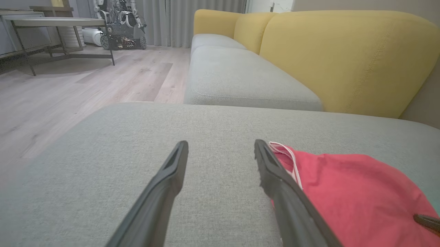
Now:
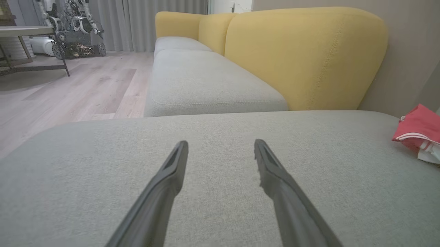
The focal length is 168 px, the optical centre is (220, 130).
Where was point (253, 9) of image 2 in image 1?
[293, 9]
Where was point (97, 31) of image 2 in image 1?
[140, 26]
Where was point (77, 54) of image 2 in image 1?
[121, 46]
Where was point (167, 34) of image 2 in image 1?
[204, 31]
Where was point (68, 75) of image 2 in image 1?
[113, 64]
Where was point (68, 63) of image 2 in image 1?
[113, 53]
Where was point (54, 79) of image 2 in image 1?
[101, 67]
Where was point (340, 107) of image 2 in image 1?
[379, 114]
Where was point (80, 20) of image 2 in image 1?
[126, 14]
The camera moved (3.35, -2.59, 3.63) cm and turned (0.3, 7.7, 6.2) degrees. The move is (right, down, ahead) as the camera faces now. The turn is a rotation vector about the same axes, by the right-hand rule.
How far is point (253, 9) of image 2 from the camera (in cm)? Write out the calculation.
In image 1: (293, 9)
Lens distortion: small
Corrected for the turn = (293, 9) rotated by (-0.3, -7.7, -6.2) degrees = (255, 10)
Disparity in x = 255 - 253 = 2 px, too small to triangulate
Estimated depth ~ 160.2 cm
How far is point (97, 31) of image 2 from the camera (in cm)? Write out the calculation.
In image 1: (140, 26)
Lens distortion: too large to triangulate
Estimated depth ~ 251.8 cm
